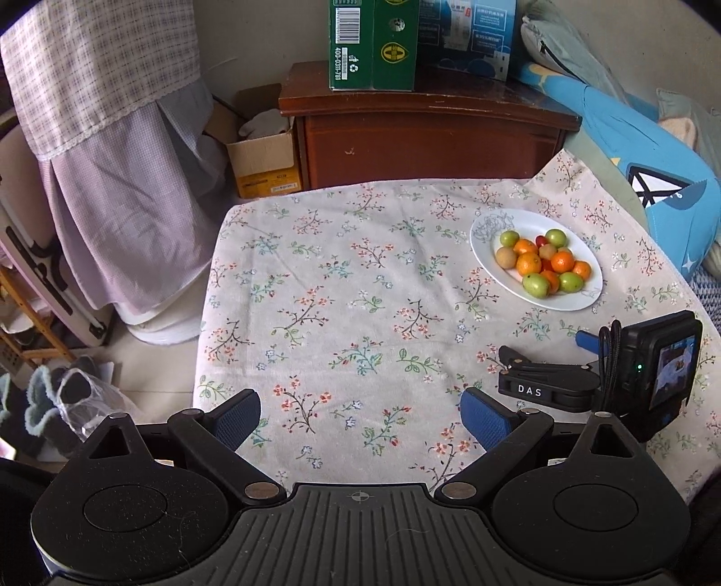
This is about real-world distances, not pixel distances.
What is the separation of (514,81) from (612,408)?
686 millimetres

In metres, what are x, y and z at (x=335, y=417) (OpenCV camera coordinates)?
(-0.024, 0.095, 0.293)

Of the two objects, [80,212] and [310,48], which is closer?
[80,212]

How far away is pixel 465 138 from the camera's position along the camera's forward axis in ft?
1.537

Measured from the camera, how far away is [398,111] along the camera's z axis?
0.413m

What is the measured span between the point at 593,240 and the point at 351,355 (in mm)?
438

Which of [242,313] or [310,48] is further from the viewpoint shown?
[310,48]

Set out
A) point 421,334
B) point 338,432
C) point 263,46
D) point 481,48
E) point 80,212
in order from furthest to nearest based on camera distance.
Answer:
point 263,46, point 481,48, point 80,212, point 421,334, point 338,432

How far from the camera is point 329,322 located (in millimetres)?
362

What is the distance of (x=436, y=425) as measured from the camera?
0.287m

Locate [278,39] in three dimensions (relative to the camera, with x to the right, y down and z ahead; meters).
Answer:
(-0.202, -0.664, 0.605)

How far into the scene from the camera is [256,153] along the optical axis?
56.4cm

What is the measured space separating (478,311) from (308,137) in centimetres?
34.3

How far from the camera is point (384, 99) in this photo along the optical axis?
1.298 feet

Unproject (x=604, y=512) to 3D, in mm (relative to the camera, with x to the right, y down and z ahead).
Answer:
(47, 39, 44)

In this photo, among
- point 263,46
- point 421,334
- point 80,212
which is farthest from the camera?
point 263,46

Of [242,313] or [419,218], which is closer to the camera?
[242,313]

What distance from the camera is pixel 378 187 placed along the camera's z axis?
51.4cm

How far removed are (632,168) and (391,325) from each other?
0.430 metres

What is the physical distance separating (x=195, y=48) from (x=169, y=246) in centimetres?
40.4

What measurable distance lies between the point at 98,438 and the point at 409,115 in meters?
0.505

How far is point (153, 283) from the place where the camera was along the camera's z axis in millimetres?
582

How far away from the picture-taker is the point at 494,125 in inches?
17.69
